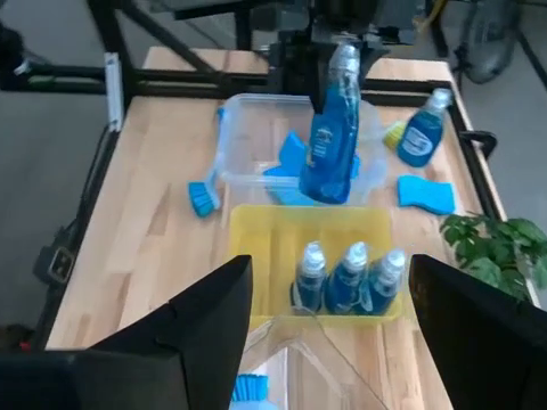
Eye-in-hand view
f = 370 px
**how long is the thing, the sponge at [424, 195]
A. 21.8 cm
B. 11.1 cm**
B.

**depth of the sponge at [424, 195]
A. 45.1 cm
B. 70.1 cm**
B.

